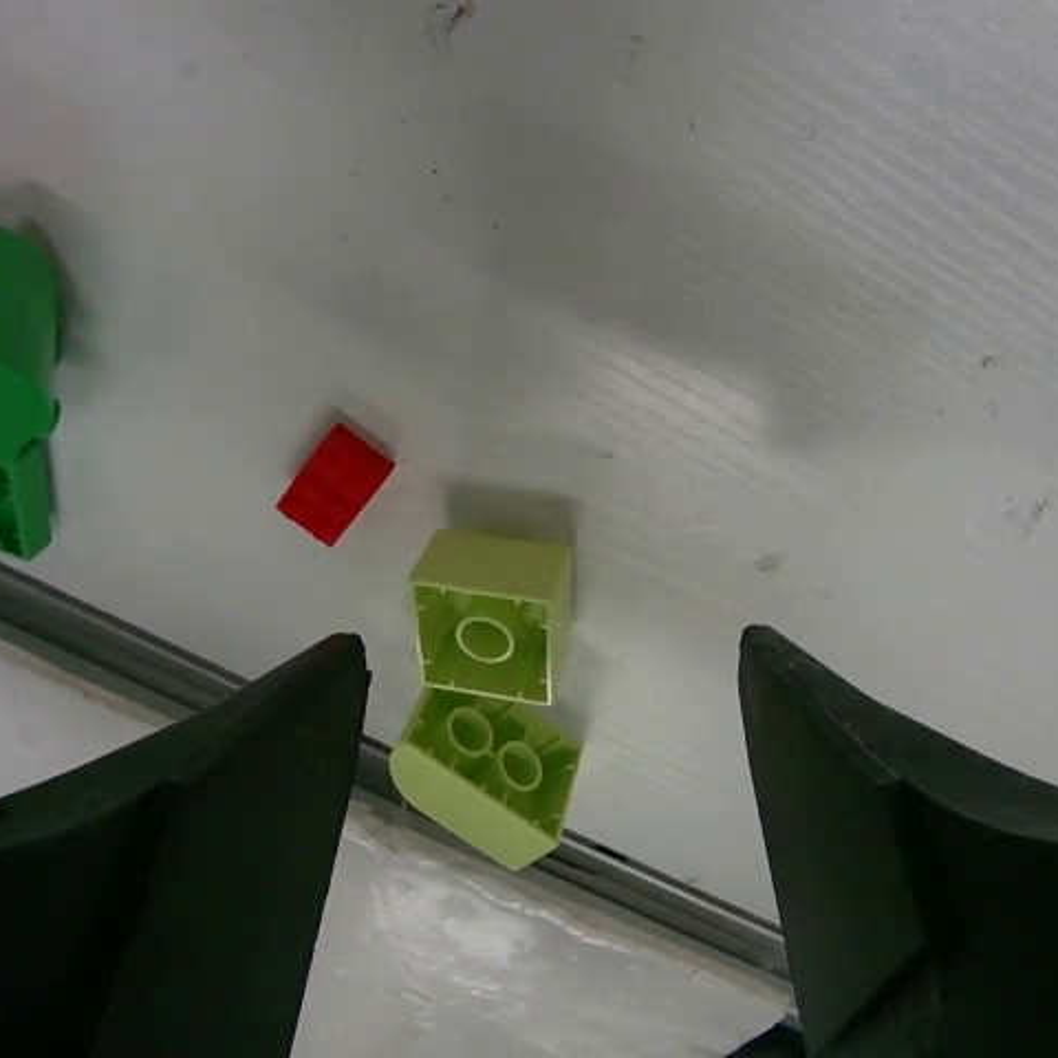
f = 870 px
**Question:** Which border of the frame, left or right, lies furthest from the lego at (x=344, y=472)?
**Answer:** right

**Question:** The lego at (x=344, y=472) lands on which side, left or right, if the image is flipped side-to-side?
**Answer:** right

